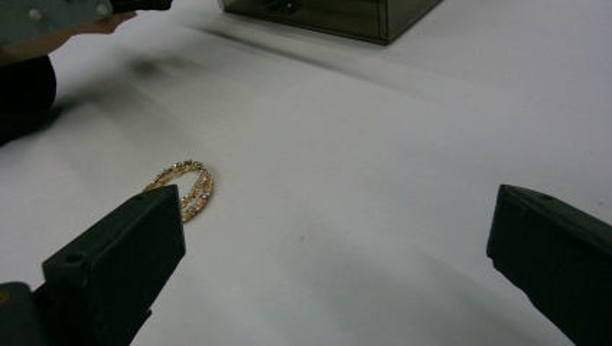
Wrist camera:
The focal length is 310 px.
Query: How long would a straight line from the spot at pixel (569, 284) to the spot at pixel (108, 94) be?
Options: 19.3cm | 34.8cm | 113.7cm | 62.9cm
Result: 34.8cm
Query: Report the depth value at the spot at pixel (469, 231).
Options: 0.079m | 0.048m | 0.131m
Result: 0.131m
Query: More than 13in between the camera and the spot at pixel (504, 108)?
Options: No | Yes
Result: No
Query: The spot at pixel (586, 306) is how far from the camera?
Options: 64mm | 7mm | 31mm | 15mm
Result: 64mm
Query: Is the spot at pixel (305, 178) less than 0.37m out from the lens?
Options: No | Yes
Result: Yes
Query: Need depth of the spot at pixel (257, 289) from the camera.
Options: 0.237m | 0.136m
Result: 0.136m
